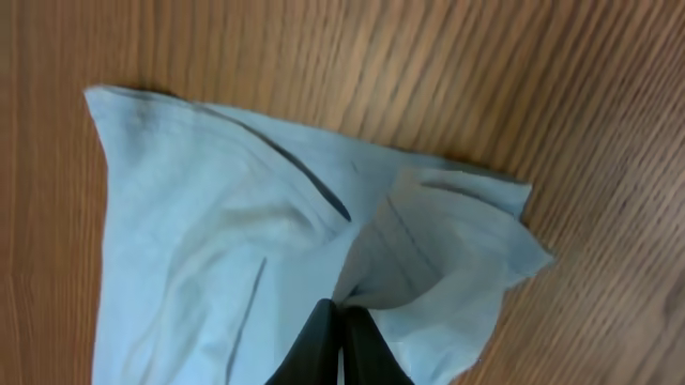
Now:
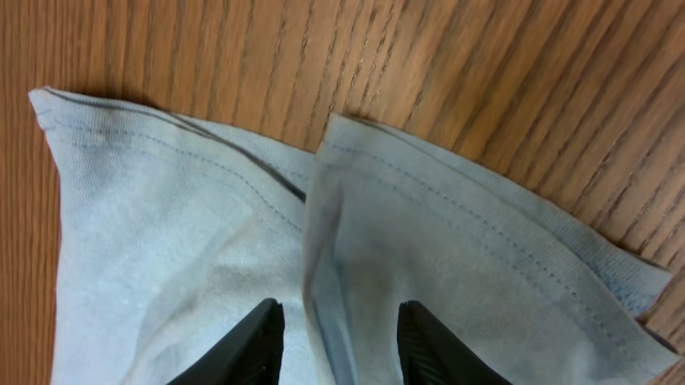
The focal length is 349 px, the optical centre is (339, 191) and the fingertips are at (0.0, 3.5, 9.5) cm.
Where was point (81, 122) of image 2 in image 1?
[125, 110]
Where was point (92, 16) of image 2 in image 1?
[128, 35]
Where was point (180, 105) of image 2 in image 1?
[194, 94]
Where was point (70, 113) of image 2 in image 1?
[116, 104]
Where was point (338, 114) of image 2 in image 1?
[307, 92]
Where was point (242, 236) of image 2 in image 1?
[242, 187]
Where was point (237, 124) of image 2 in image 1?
[235, 105]
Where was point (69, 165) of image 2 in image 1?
[112, 143]
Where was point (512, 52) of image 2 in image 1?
[418, 41]
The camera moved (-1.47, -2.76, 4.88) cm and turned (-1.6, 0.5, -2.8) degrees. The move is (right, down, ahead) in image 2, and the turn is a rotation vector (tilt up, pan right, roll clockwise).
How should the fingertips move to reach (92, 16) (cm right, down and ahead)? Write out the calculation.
In image 1: (128, 35)
Lens distortion: small
Without the rotation = (128, 35) rotated by (1.6, -0.5, 2.8) degrees = (129, 12)
Parallax in x = 129 − 92 = 37 px
Pixels from centre = 129 − 339 = -210 px
Depth = (focal length × move right − pixels from centre × move ahead) / parallax = (349 × (-1.47) − (-210) × 4.88) / 37 = (-513.03 − (-1024.8)) / 37 = 511.77 / 37 = 13.8 cm
Right of the camera ≈ -9.9 cm
Down from the camera ≈ -7.1 cm
Offset = (right, down, depth) − fingertips = (-9.9, -7.1, 13.8) − (0.0, 3.5, 9.5) = (-9.9, -10.6, 4.3) cm
Between the fingers? no
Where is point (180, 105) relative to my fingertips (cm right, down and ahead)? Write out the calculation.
In image 1: (194, 94)
Lens distortion: small
Without the rotation = (194, 94) rotated by (1.6, -0.5, 2.8) degrees = (194, 76)
Parallax in y = 76 − 105 = -29 px
Pixels from centre = 76 − 191 = -115 px
Depth = (focal length × move down − pixels from centre × move ahead) / parallax = (349 × (-2.76) − (-115) × 4.88) / (-29) = (-963.24 − (-561.2)) / (-29) = -402.04 / (-29) = 13.9 cm
Right of the camera = (x − centre x) × depth / focal length = (180 − 339) × 13.9 / 349 = -6.3 cm
Down from the camera = (y − centre y) × depth / focal length = (105 − 191) × 13.9 / 349 = -3.4 cm
Offset = (right, down, depth) − fingertips = (-6.3, -3.4, 13.9) − (0.0, 3.5, 9.5) = (-6.3, -6.9, 4.4) cm
Between the fingers? no
